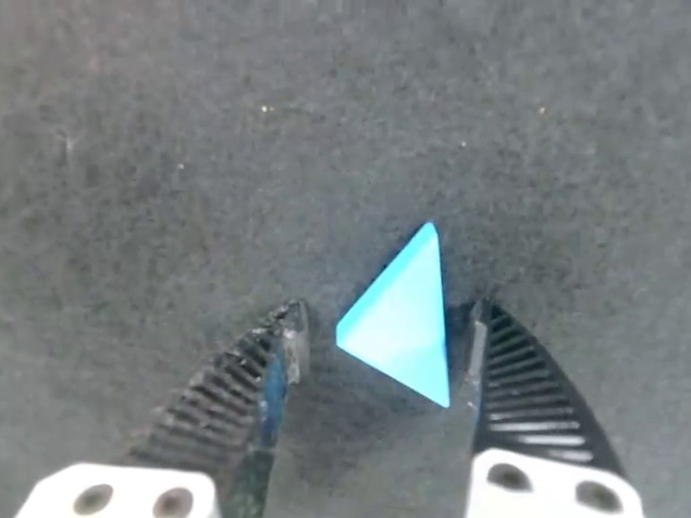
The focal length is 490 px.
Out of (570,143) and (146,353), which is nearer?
(570,143)

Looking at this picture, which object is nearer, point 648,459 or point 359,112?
point 359,112

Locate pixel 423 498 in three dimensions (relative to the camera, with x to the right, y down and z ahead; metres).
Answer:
(0.025, 0.077, 0.161)

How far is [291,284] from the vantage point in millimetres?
119

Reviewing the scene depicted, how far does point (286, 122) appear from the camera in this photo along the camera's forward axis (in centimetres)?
9.9

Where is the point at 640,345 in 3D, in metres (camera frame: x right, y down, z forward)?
(0.078, 0.023, 0.132)

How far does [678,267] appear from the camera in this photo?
0.395 ft

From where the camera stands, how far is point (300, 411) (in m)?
0.139

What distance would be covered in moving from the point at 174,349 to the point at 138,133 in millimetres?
56

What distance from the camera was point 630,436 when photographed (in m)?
0.150

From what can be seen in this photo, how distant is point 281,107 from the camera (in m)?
0.098

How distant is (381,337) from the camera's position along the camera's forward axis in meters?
0.119

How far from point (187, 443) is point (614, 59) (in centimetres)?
10.6

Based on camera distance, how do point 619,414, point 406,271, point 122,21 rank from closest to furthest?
point 122,21, point 406,271, point 619,414

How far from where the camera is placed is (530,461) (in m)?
0.077

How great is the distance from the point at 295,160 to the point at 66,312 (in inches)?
2.69

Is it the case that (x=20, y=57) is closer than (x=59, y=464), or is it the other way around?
(x=20, y=57)

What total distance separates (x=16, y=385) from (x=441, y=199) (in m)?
0.120

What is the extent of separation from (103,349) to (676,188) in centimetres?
14.1

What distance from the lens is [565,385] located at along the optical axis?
0.308 ft

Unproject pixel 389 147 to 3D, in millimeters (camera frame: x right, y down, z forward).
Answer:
(9, -23, 103)

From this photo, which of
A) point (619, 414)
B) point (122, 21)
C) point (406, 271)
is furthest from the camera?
point (619, 414)

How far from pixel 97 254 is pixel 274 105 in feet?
0.175
